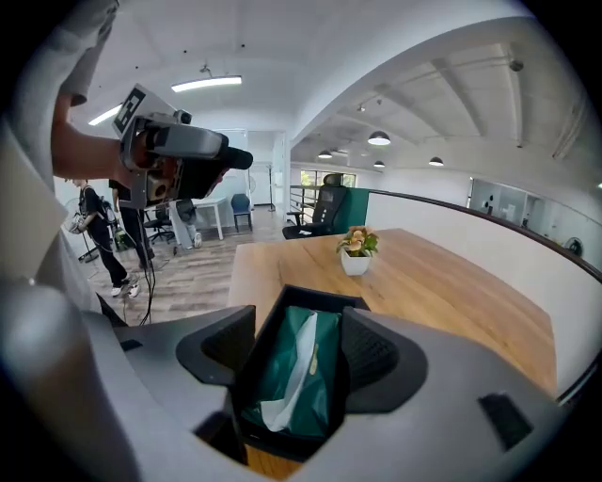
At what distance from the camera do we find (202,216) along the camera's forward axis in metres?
2.983

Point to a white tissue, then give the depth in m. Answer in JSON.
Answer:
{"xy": [303, 362], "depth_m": 0.116}

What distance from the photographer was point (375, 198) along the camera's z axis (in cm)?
108.2

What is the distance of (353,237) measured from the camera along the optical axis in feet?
1.236

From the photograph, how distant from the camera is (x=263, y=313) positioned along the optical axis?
0.906ft

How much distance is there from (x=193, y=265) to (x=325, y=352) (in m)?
2.272

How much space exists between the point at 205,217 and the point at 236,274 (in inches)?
134.77

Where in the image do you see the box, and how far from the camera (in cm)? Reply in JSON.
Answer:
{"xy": [316, 295], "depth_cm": 21.5}

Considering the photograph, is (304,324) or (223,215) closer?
(304,324)

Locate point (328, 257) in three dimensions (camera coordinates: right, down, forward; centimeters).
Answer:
(9.8, 6.9, 50.9)

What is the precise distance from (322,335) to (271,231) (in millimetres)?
3183

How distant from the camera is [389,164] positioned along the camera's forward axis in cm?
523.8

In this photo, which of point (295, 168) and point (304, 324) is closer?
point (304, 324)

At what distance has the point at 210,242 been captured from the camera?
2.473 meters

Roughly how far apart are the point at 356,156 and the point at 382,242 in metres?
5.940

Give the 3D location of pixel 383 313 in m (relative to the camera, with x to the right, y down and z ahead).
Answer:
(0.184, 0.169, 0.274)

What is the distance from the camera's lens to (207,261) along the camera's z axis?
6.111ft

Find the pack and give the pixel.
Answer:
[281, 377]

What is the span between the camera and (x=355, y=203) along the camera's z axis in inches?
53.16
